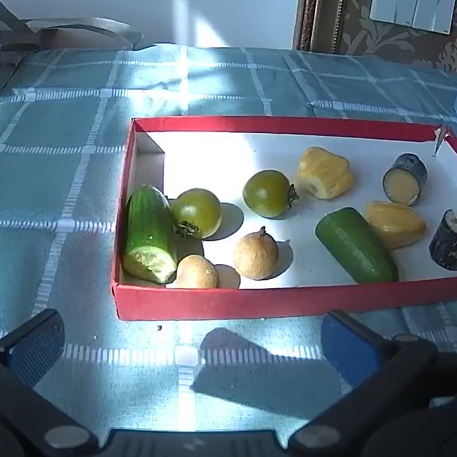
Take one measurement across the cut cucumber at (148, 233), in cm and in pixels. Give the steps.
Real span ≈ 3.0 cm
Edge pixels: (125, 232), (174, 236)
Span in the image = sqrt((174 - 125)^2 + (236 - 232)^2) = 49 px
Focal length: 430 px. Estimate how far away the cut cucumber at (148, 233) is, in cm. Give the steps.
Depth = focal length * real span / span in the image = 430 * 3.0 / 49 = 26.3 cm
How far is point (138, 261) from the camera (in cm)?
25.5
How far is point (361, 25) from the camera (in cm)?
64.8
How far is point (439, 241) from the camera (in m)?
0.281
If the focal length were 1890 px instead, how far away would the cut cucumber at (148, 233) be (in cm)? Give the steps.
Depth = focal length * real span / span in the image = 1890 * 3.0 / 49 = 115.7 cm
